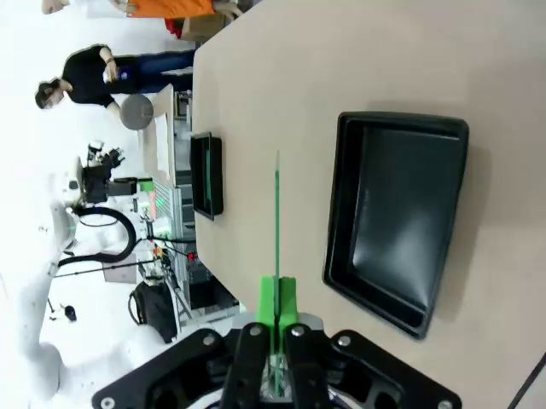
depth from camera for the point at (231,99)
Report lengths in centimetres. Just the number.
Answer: 57.0
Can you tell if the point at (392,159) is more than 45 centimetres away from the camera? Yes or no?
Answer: no
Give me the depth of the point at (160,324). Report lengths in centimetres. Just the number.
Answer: 181.6
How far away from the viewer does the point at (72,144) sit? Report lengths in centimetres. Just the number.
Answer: 261.7
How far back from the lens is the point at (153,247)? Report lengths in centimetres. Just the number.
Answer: 203.2
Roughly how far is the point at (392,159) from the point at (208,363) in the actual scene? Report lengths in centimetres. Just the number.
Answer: 25.0
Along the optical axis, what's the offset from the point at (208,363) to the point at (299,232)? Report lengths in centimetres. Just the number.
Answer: 33.2
